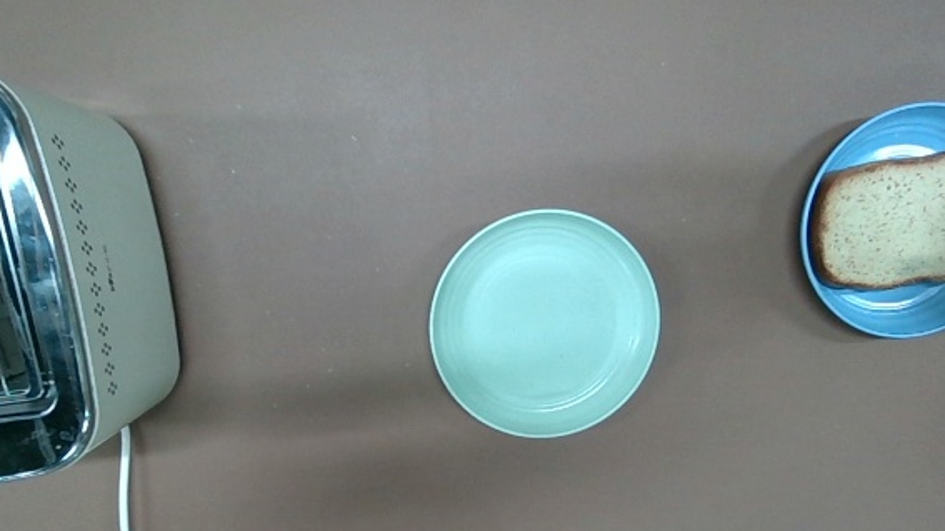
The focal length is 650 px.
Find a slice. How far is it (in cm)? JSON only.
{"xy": [882, 217], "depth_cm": 54.3}
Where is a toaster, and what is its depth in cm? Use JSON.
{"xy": [19, 197], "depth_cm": 36.7}
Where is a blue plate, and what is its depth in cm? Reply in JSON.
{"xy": [912, 130], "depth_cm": 54.4}
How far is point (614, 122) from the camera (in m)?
0.547
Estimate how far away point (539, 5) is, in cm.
52.8
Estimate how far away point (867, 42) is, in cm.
54.1
